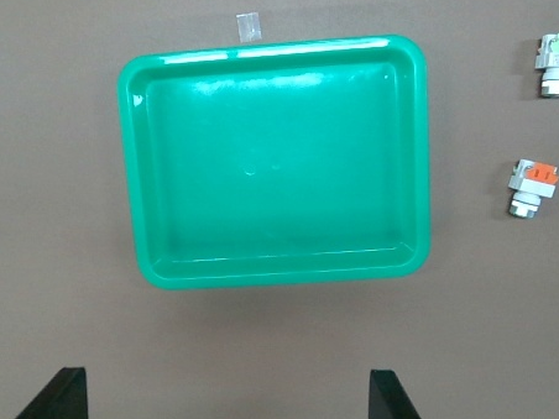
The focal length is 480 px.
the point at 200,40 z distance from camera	54.3 centimetres
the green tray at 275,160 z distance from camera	56.6 centimetres
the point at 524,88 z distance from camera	55.6 centimetres
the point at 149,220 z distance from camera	54.2 centimetres
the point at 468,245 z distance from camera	59.0 centimetres
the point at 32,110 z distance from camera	56.1 centimetres
